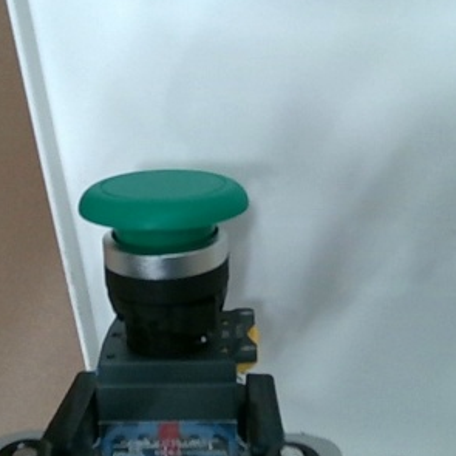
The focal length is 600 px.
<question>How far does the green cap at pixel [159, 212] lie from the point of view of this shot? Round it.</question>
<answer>5 in</answer>
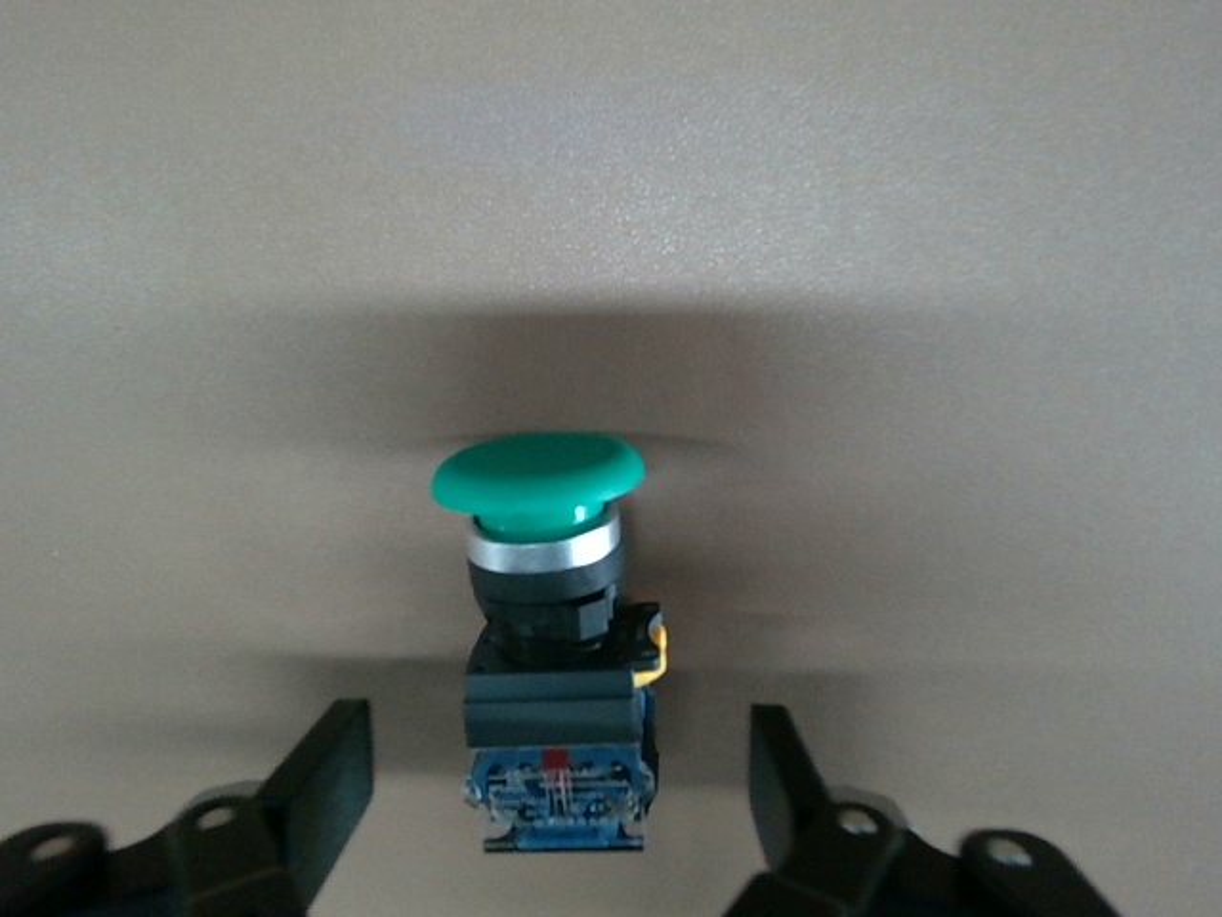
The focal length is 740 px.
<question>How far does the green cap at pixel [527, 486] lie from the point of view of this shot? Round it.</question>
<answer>5 in</answer>
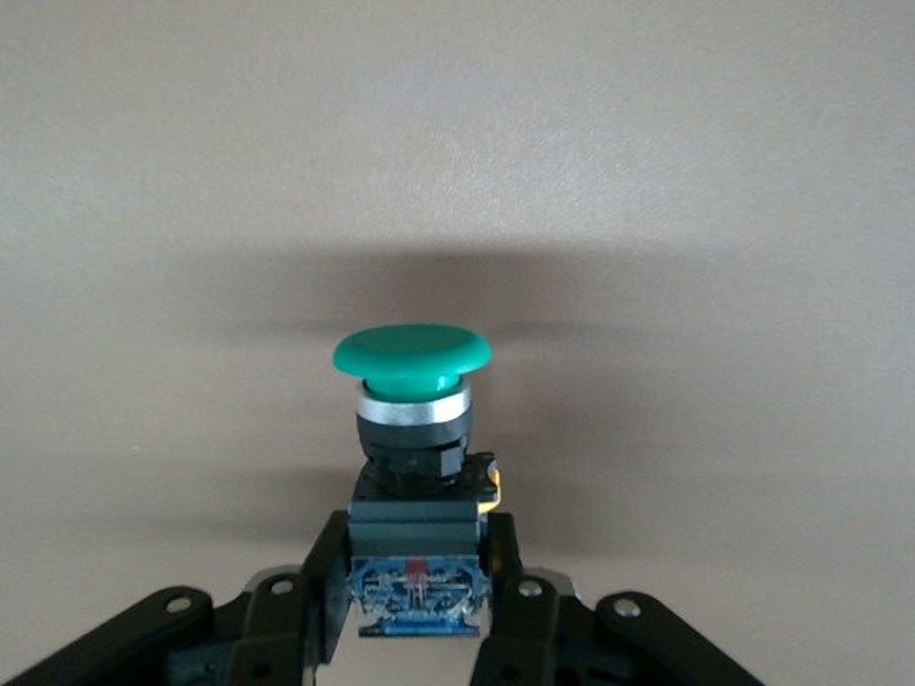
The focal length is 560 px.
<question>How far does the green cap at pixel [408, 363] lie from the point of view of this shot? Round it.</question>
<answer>5 in</answer>
